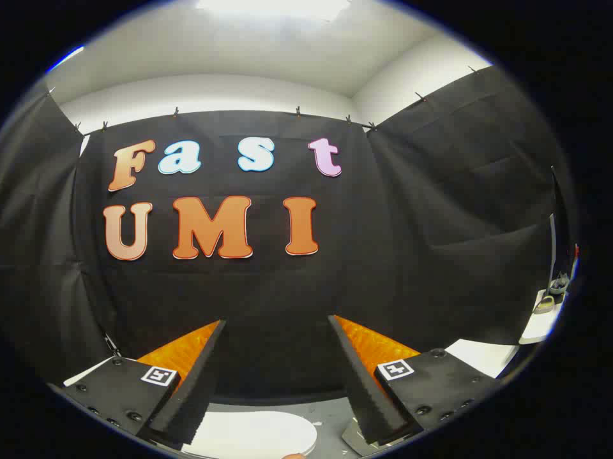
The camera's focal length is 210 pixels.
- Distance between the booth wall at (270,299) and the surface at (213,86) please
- 2.823 meters.
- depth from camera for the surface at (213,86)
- 1.777 meters.
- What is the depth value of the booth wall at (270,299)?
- 0.929 meters.
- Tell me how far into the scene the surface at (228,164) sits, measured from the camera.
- 0.992 meters.
